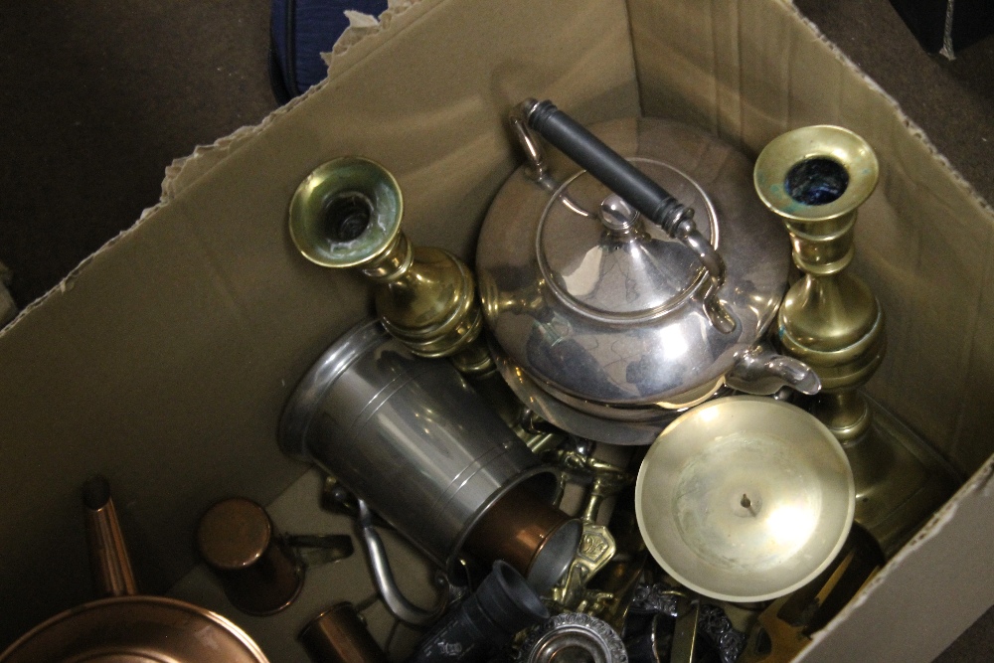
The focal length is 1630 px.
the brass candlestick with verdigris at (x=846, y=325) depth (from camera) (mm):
828
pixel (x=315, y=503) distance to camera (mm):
1025
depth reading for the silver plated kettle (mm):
842
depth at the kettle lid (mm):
841
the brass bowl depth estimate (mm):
871
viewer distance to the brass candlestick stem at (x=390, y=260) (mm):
849
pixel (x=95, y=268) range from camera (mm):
828
